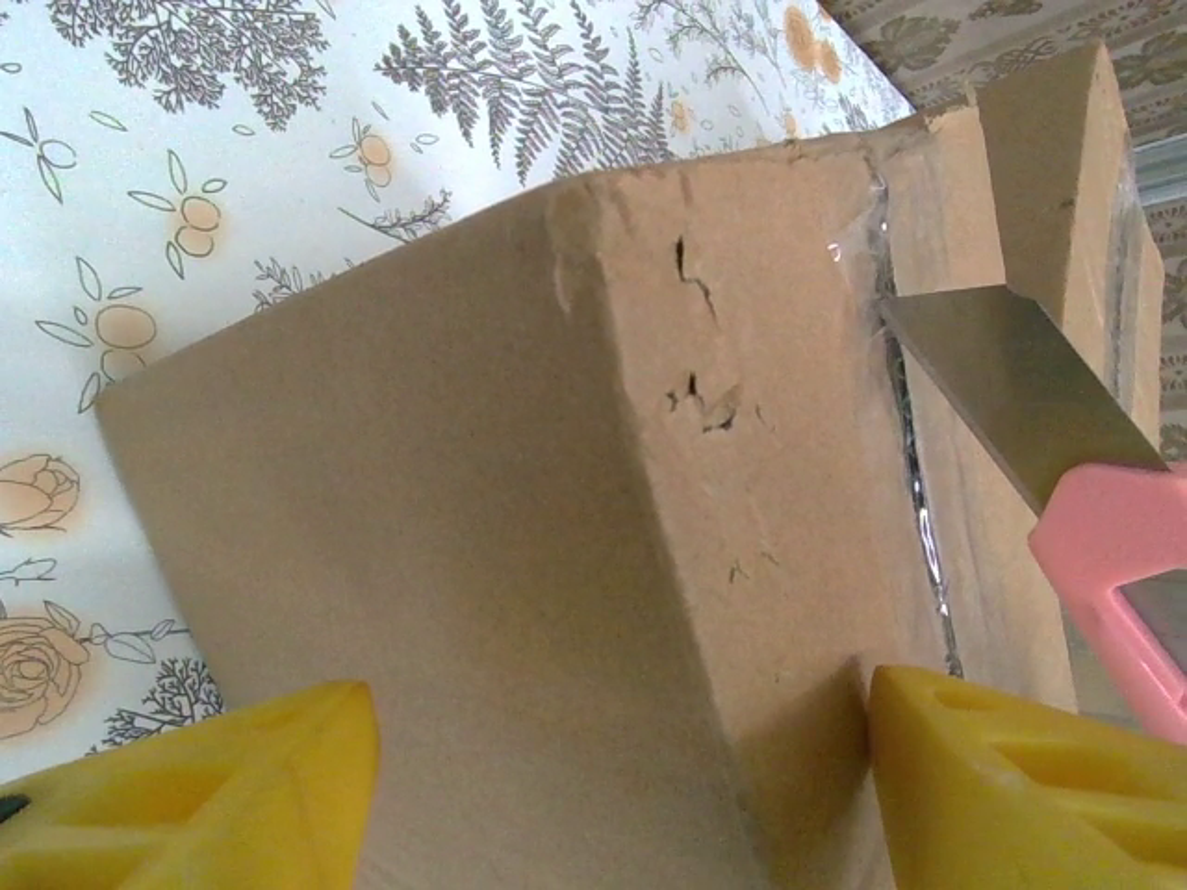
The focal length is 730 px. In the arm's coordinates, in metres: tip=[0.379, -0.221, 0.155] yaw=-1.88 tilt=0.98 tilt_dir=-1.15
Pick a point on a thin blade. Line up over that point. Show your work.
Thin blade: at (1008, 369)
Where the gripper would land: (613, 710)
Offset right in the image ≈ 0.039 m
Offset up in the image ≈ 0.044 m
Image right, in the arm's axes = (cos(yaw), sin(yaw)) = (cos(-1.88), sin(-1.88)) = (-0.304, -0.953)
Image up, in the arm's axes = (-sin(yaw), cos(yaw)) = (0.953, -0.304)
Move = offset right · image right + offset up · image up = 0.039 · (-0.304, -0.953) + 0.044 · (0.953, -0.304) = (0.030, -0.051) m
New position = tip + move = (0.379, -0.221) + (0.030, -0.051) = (0.409, -0.272) m
Distance to move = √(0.030² + (-0.051)²) = 0.059 m
Lined up to begin with (within 0.02 m)? 0.059 ≥ 0.02, so no
